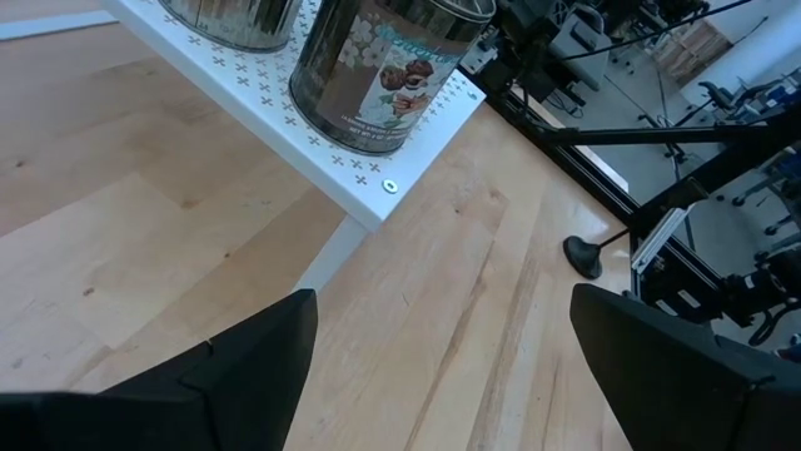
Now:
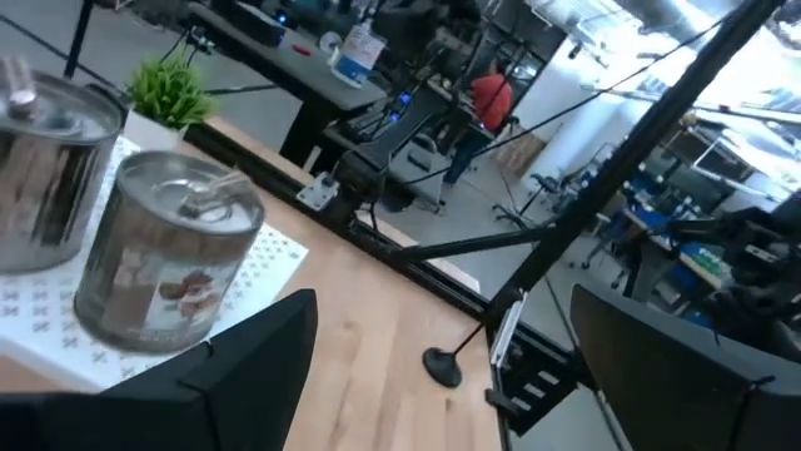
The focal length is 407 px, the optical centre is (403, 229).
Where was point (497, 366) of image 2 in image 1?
[638, 272]
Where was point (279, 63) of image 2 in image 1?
out of view
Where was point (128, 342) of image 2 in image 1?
[337, 133]
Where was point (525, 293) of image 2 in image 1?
[691, 202]
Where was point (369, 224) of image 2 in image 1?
[522, 99]
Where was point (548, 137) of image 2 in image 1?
[739, 36]
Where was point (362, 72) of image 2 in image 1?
out of view
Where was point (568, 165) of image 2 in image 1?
[756, 77]
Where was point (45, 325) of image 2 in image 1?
[269, 100]
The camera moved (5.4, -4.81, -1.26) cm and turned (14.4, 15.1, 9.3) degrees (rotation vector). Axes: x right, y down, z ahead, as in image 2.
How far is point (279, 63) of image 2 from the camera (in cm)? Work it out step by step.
Match in image 1: out of view, so can't triangulate
Depth by eye ≈ 98.5 cm
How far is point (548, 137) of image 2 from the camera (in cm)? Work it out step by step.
Match in image 1: (739, 36)
Lens distortion: small
Without the rotation = (739, 36) rotated by (-14.4, -15.1, -9.3) degrees = (550, 136)
Disparity in x = 550 - 548 = 2 px, too small to triangulate
Depth by eye ≈ 572.6 cm
